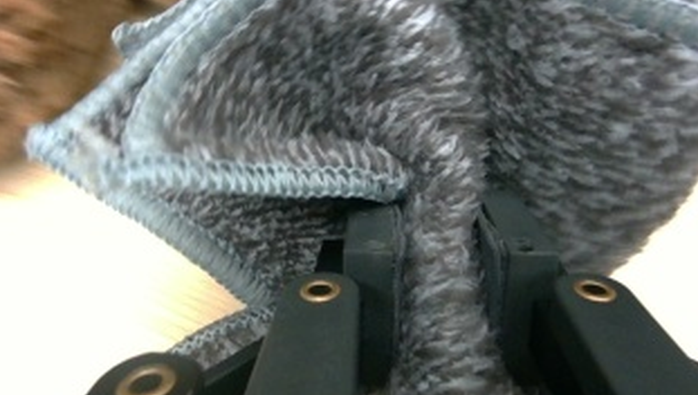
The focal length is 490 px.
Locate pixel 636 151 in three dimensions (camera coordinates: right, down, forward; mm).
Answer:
(50, -8, 80)

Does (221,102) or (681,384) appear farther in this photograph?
(221,102)

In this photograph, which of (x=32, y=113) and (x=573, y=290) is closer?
(x=573, y=290)

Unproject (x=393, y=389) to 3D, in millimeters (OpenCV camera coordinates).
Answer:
(7, 29, 75)

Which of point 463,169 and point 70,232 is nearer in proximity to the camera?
point 463,169

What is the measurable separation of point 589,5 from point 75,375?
14.6 centimetres

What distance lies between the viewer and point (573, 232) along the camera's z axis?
0.09m

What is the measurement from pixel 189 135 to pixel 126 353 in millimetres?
83

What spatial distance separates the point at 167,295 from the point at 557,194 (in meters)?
0.10

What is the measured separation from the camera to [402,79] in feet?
0.28

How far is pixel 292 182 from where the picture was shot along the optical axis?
0.272ft

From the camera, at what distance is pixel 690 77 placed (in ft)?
0.24

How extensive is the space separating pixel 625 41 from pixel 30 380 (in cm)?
15.6

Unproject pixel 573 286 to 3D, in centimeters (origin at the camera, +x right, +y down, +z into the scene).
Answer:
(3.2, 1.3, 6.9)

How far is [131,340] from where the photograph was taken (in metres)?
0.14

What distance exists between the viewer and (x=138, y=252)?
0.15 m

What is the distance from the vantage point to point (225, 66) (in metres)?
0.08

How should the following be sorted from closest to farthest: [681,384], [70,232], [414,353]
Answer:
1. [681,384]
2. [414,353]
3. [70,232]

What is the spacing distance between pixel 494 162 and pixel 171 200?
6.0 cm

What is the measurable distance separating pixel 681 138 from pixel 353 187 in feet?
0.18

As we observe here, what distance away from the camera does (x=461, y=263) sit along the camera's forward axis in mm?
81

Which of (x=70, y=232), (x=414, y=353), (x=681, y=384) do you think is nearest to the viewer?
(x=681, y=384)

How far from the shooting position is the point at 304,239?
95 millimetres
